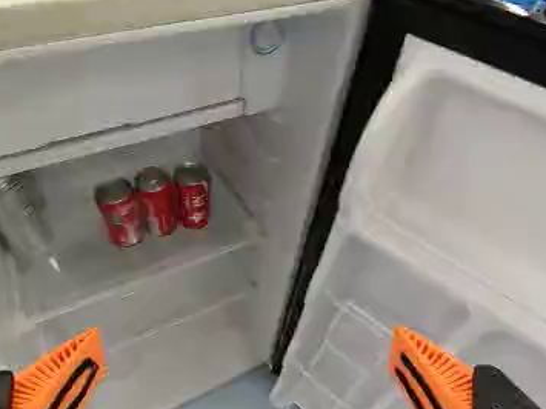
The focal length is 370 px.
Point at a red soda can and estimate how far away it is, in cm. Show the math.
Position in the image: (156, 188)
Endpoints: (148, 168), (170, 234)
Apparent span = √((170 - 148)² + (234 - 168)²) = 70 px
Real span ≈ 11.2 cm
Distance from the camera = focal length · real span / apparent span = 370 · 11.2 / 70 = 59.2 cm
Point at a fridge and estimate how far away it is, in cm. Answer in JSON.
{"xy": [445, 165], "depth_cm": 31.5}
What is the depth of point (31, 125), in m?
0.33
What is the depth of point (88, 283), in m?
0.56
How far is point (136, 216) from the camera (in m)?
0.57
